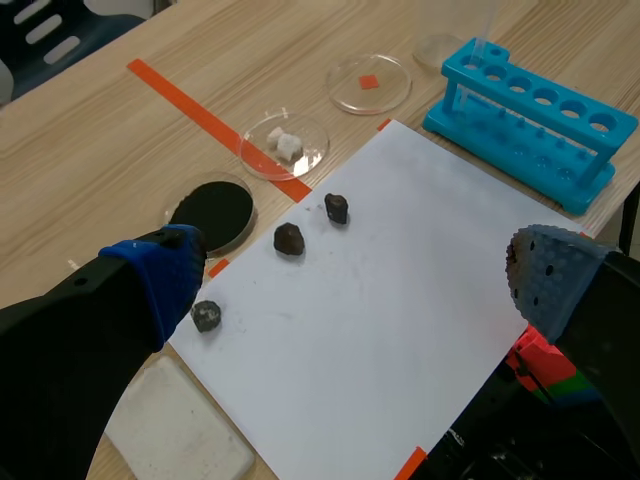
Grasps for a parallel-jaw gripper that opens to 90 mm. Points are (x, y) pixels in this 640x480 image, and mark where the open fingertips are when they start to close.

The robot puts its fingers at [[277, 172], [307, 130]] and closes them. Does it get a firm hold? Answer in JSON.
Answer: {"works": true}

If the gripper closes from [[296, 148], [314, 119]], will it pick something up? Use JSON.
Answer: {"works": false, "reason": "finger_hits_object"}

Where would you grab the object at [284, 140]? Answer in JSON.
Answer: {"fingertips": [[269, 163], [298, 131]]}

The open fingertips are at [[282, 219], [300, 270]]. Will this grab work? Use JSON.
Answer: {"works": true}

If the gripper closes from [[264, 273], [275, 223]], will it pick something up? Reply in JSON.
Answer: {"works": false, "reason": "slips"}

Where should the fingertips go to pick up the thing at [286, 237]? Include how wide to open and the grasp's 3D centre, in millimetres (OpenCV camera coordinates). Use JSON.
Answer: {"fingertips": [[263, 253], [315, 234]], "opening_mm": 47, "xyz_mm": [-29, -3, 335]}

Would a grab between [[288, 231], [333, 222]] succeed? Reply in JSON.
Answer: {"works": false, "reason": "finger_hits_object"}

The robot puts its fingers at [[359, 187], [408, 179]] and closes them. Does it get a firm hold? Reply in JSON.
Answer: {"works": false, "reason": "misses"}

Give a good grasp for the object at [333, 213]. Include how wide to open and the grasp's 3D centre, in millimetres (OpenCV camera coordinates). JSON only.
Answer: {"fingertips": [[315, 216], [360, 210]], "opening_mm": 39, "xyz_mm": [12, -29, 345]}

